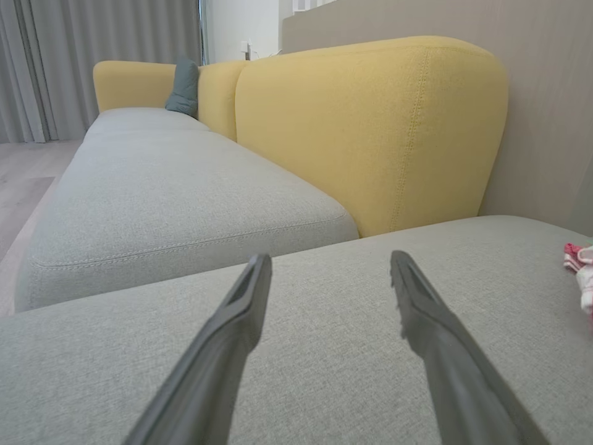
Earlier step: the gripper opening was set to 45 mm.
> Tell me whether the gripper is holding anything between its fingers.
No, there is nothing between the gripper's fingers.
> is the spot at [78, 127] closer than 7000 mm to the camera
True or false?
True.
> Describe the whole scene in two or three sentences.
A grey upholstered sofa with a rounded yellow backrest stretches away from the camera, with a dark teal cushion at its far end. Two dark gripper fingers reach in from the bottom over the nearest seat, and a bit of pink and white material shows at the right edge. Grey curtains and a pale floor are visible at the left.
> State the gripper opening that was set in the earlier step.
45 mm
> Tell me the distance from the viewpoint to the teal cushion near [183, 86].
2136 mm from the camera.
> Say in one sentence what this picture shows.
The picture shows a gripper's two fingers over a grey sofa seat with a yellow backrest behind it.
> depth from camera for the yellow backrest near [365, 123]
Around 622 mm.
